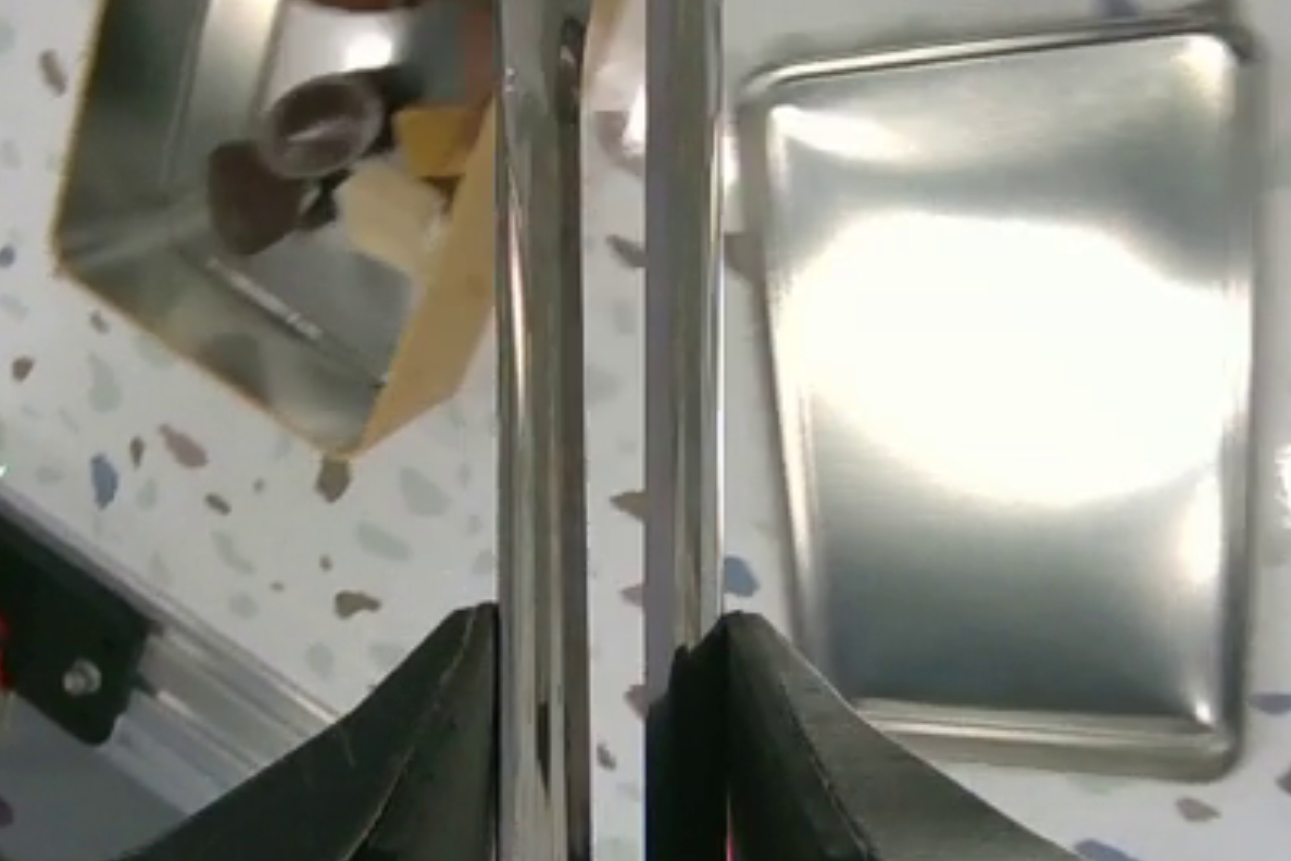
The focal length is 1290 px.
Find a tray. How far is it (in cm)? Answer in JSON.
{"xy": [1005, 226], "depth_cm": 31.0}
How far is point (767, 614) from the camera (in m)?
0.377
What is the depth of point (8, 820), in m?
0.558
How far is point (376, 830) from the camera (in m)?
0.083
